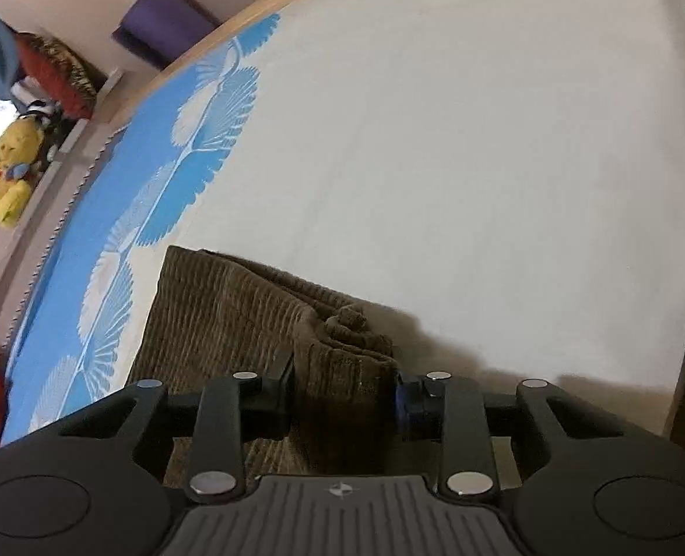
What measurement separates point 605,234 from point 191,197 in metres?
0.372

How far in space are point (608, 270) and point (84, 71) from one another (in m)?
1.527

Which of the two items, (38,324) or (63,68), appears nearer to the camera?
(38,324)

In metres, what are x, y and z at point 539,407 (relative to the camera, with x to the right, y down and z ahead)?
(0.040, 0.027, 0.079)

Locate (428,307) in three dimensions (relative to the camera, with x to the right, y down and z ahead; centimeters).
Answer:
(3.2, 1.1, 16.3)

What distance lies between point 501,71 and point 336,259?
0.127m

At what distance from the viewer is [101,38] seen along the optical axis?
3.581 feet

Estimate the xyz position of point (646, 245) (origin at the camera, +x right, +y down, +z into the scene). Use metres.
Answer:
(0.096, -0.009, 0.113)

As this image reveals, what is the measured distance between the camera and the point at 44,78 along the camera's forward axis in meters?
1.063

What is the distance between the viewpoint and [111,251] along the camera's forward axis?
55.1 cm

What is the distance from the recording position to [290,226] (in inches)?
9.96

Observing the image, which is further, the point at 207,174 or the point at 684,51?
the point at 207,174

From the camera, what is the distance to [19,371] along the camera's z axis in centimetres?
77.3

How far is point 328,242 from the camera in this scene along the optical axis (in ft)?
0.729

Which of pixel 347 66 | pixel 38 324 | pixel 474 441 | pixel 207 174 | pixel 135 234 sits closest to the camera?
pixel 474 441

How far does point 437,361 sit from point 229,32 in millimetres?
659

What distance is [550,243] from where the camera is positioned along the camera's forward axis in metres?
0.139

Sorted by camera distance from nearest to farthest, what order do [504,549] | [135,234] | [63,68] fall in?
[504,549], [135,234], [63,68]

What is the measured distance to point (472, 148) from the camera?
0.599 feet

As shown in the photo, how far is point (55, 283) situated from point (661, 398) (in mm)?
1016

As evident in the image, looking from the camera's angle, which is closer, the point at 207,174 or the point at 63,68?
the point at 207,174

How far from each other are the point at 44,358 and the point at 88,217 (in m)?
0.348

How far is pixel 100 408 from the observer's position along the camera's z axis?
0.251 feet
